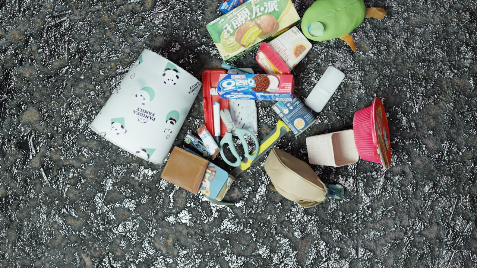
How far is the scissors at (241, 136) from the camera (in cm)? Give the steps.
Edge pixels: (227, 109), (227, 164)
True span across the view ≈ 15.9 cm
Span in pixels = 164 - 109 = 55 px
Focal length ≈ 340 px
Depth = focal length · true span / span in pixels = 340 · 15.9 / 55 = 98.3 cm
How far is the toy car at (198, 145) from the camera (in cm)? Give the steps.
Edge pixels: (184, 136), (210, 155)
True span across the view ≈ 9.6 cm
Span in pixels = √((210 - 184)² + (155 - 136)²) = 32 px
Depth = focal length · true span / span in pixels = 340 · 9.6 / 32 = 102.0 cm
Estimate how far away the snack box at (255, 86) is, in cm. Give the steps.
Edge pixels: (217, 86), (294, 87)
True span across the view ≈ 21.0 cm
Span in pixels = √((294 - 217)² + (87 - 86)²) = 77 px
Depth = focal length · true span / span in pixels = 340 · 21.0 / 77 = 92.7 cm
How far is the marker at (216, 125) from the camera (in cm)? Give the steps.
Edge pixels: (216, 101), (217, 144)
True span across the view ≈ 12.2 cm
Span in pixels = √((217 - 216)² + (144 - 101)²) = 43 px
Depth = focal length · true span / span in pixels = 340 · 12.2 / 43 = 96.5 cm
